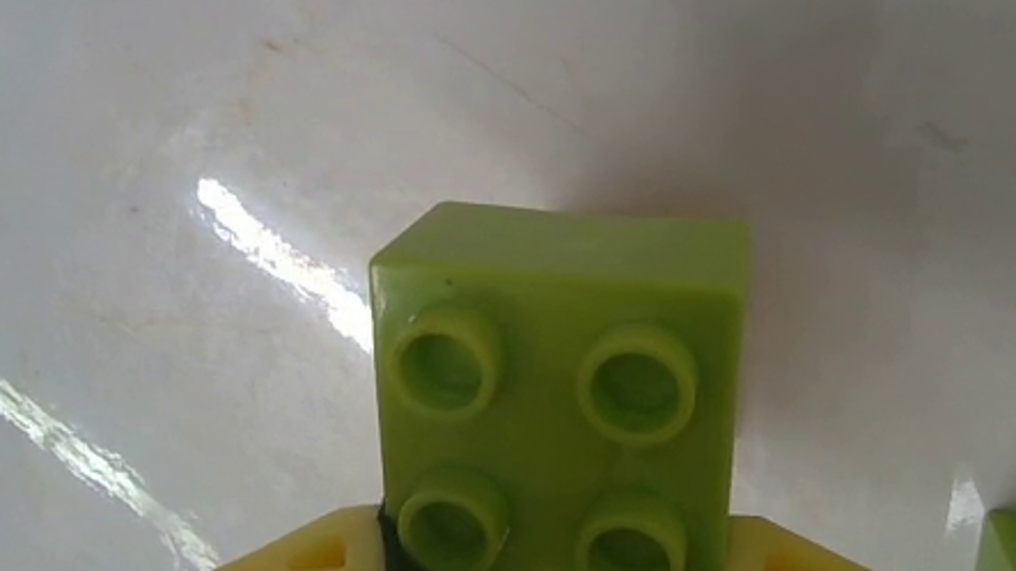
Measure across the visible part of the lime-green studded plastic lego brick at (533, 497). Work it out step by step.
Actual span ≈ 3.0 cm
Endpoints: (386, 497), (728, 497)
Span in the image = 728 - 386 = 342 px
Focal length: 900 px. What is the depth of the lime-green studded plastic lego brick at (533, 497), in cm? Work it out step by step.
Distance = focal length × actual span / span in the image = 900 × 3.0 / 342 = 7.9 cm
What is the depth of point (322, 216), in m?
0.142
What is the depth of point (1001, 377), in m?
0.126
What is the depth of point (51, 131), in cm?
14.8
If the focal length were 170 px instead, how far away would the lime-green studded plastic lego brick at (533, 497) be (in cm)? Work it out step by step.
Distance = focal length × actual span / span in the image = 170 × 3.0 / 342 = 1.5 cm
